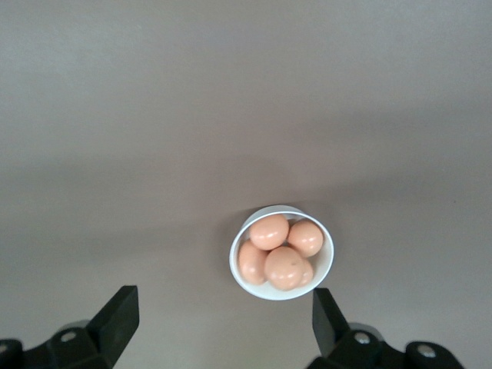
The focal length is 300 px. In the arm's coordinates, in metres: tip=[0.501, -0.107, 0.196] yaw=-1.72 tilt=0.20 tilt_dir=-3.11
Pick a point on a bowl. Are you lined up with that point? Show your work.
Bowl: at (329, 265)
Spot straight below the gripper: (230, 183)
Error right in the image ≈ 0.114 m
Error up in the image ≈ -0.092 m
Image right, in the arm's axes = (cos(yaw), sin(yaw)) = (cos(-1.72), sin(-1.72)) = (-0.149, -0.989)
Image up, in the arm's axes = (-sin(yaw), cos(yaw)) = (0.989, -0.149)
Move = error right * image right + error up * image up = 0.114 * (-0.149, -0.989) + (-0.092) * (0.989, -0.149) = (-0.108, -0.099) m
Goal = tip + move = (0.501, -0.107) + (-0.108, -0.099) = (0.393, -0.206) m
Length of the move = sqrt((-0.108)^2 + (-0.099)^2) = 0.147 m
Lined up (within 0.02 m)? 0.147 >= 0.02, so no
